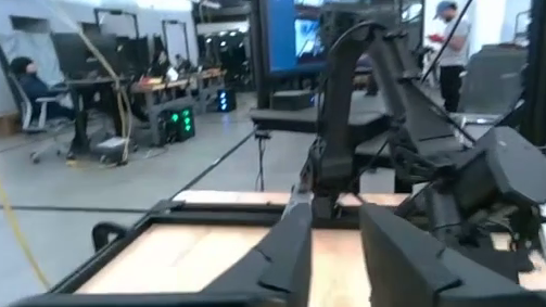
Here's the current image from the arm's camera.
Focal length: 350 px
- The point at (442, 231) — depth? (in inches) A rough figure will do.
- 13in
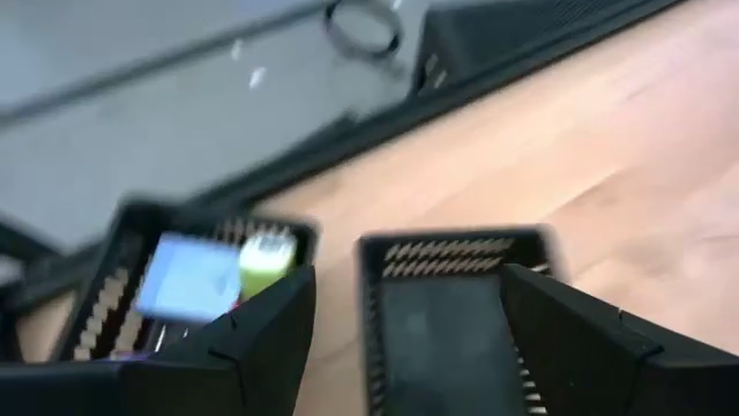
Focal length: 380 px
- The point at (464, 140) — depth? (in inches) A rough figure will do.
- 12in
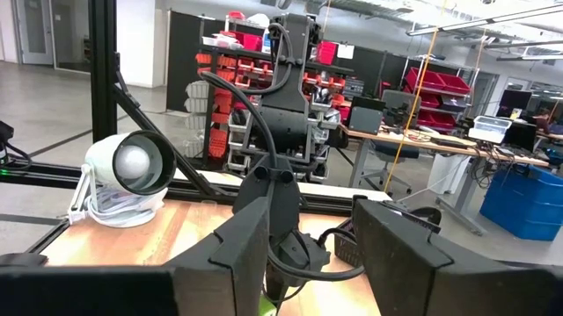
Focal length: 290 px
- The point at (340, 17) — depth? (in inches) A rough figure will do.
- 191in
